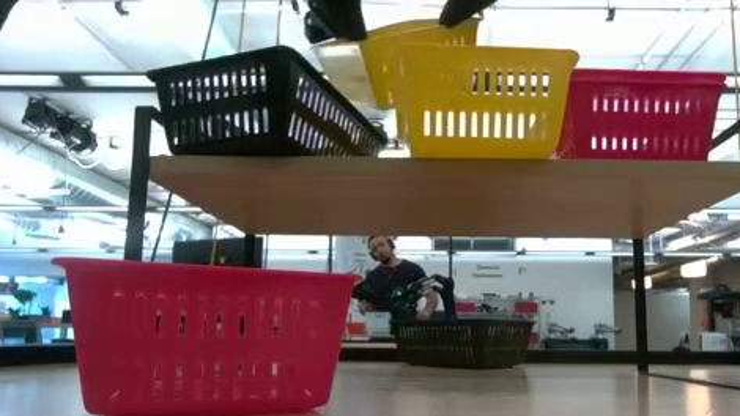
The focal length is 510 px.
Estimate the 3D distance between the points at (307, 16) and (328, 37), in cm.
3.9
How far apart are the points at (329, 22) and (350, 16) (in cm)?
3.2
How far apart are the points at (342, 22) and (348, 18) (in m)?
0.008
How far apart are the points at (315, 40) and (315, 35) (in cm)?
0.8
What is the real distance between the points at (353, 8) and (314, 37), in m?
0.105
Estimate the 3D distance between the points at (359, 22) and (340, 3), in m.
0.024
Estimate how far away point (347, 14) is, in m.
0.507
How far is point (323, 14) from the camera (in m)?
0.527
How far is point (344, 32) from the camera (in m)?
0.524
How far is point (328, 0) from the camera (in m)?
0.499
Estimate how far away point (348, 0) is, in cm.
50.8
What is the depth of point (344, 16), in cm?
50.6
